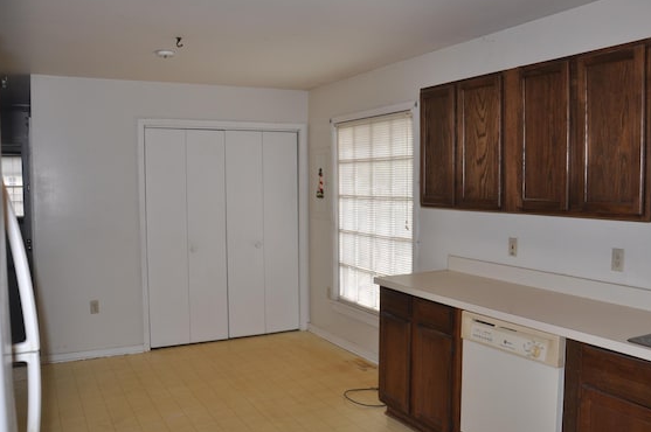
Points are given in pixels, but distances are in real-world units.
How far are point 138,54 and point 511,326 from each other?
120 inches

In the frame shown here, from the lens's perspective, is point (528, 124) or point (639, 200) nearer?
point (639, 200)

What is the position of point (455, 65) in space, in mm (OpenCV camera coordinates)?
(862, -998, 3786)

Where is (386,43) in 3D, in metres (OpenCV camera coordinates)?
(0.40, -1.13, 3.74)

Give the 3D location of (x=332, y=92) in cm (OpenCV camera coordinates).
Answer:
(6, -114, 529)

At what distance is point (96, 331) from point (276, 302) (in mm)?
1688

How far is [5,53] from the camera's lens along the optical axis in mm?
3933

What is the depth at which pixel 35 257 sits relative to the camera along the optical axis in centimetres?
484

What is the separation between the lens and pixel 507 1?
287cm

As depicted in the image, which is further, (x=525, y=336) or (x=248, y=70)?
(x=248, y=70)

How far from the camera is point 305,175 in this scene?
19.0ft

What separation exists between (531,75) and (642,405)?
1.62m

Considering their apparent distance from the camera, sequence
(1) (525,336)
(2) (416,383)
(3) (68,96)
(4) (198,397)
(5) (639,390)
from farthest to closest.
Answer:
1. (3) (68,96)
2. (4) (198,397)
3. (2) (416,383)
4. (1) (525,336)
5. (5) (639,390)

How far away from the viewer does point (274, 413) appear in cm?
378

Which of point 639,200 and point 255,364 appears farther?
point 255,364

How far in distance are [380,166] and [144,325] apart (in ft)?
8.51

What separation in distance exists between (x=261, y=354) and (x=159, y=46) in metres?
2.75

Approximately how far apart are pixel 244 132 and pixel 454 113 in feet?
8.74

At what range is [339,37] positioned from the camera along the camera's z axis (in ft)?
11.7

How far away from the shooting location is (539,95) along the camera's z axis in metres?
2.84

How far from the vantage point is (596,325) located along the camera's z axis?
247cm

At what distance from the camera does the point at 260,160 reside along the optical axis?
5.63 metres

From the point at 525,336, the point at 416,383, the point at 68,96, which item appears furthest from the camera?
the point at 68,96
